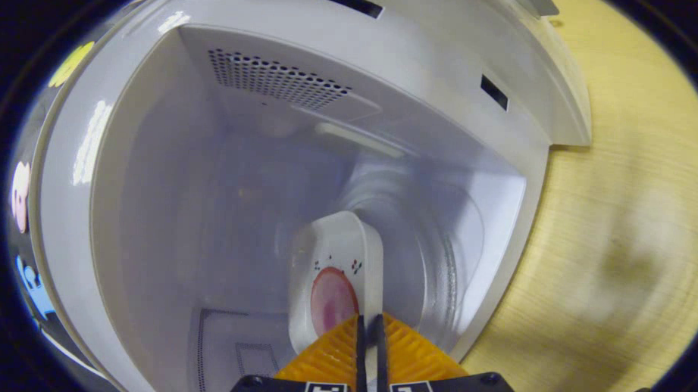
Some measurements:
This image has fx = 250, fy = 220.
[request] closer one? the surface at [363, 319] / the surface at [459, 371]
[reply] the surface at [459, 371]
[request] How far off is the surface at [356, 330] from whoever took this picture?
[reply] 111 millimeters
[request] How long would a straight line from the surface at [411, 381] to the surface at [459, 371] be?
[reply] 21 millimeters
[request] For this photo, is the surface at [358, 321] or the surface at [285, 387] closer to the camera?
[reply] the surface at [285, 387]
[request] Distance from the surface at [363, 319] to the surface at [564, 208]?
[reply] 172 millimeters
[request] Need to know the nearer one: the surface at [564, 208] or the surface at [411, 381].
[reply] the surface at [411, 381]
